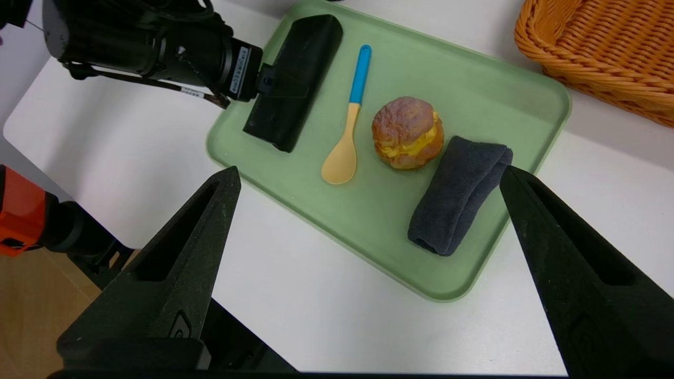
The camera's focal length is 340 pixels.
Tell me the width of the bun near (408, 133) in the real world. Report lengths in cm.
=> 7.3 cm
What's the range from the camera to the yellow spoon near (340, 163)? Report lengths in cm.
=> 41.2 cm
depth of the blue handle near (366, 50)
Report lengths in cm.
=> 42.5 cm
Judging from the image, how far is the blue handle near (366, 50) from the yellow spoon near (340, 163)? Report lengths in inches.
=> 5.8 in
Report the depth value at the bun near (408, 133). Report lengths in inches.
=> 13.6 in
